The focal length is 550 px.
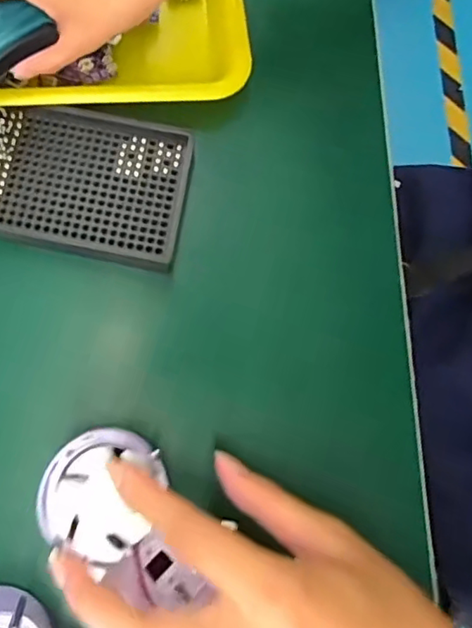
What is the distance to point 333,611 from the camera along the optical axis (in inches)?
9.75

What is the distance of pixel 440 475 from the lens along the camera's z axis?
0.426 metres

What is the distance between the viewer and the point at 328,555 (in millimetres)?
273

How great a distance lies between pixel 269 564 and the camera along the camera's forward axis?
0.250 metres

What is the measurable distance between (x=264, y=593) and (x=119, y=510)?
0.251 feet

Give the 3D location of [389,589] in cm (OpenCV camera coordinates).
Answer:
(5.8, 10.8, 26.8)

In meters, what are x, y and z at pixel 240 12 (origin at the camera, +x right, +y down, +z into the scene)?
(0.003, -0.204, 0.345)

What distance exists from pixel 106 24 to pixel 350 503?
1.074 ft

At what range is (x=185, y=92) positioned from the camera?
1.111 feet

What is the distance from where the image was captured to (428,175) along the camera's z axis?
479 mm

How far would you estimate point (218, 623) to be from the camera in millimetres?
244

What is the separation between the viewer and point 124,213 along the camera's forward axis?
0.335 m

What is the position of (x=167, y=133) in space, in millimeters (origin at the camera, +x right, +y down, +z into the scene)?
(-45, -119, 339)

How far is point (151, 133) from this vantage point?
1.117 feet

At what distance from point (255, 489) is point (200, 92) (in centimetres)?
23.2

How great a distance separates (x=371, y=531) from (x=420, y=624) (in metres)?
0.119
